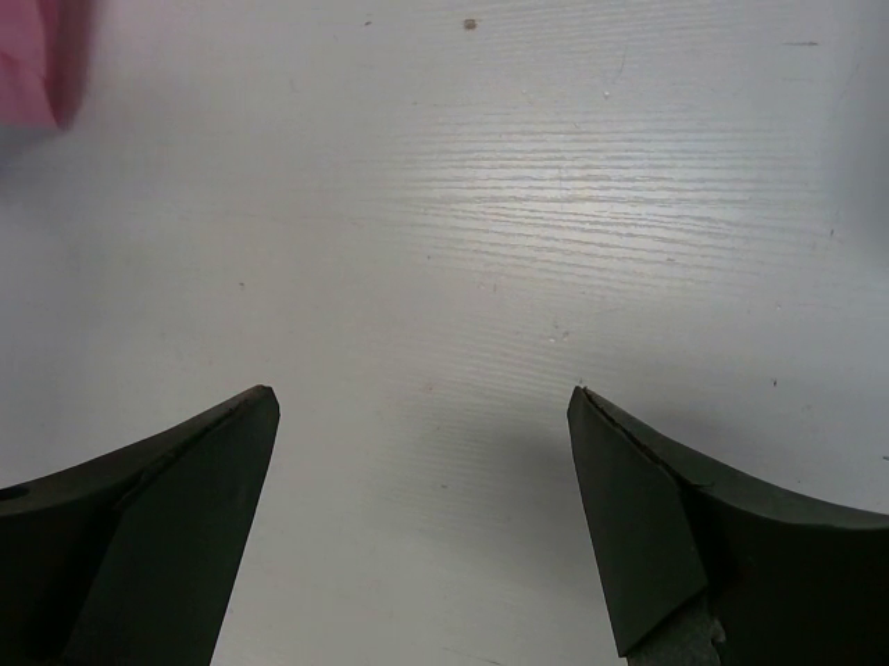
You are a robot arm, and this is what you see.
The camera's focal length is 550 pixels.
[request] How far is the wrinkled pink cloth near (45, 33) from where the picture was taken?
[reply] ~32.7 cm
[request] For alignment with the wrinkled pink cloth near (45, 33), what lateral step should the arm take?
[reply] left 23.8 cm
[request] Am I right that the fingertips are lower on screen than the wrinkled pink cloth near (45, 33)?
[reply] yes
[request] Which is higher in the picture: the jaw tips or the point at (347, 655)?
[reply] the jaw tips
